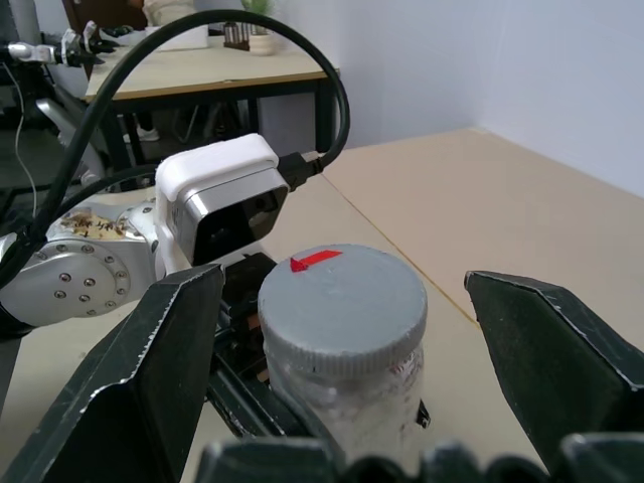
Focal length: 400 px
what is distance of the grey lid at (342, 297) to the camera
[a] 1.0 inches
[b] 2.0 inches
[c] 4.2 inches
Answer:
c
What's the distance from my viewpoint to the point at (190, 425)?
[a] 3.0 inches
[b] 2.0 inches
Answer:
a
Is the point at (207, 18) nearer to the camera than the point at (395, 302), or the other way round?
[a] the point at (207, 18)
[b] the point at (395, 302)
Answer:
b
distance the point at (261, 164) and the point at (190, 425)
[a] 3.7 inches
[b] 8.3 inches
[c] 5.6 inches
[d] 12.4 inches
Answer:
a
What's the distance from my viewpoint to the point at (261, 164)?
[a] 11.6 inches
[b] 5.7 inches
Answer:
b
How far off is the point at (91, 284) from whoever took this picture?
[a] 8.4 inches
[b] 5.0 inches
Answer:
a
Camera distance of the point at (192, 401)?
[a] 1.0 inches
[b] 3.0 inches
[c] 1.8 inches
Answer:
b
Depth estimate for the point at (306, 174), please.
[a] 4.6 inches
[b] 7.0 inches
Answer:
b
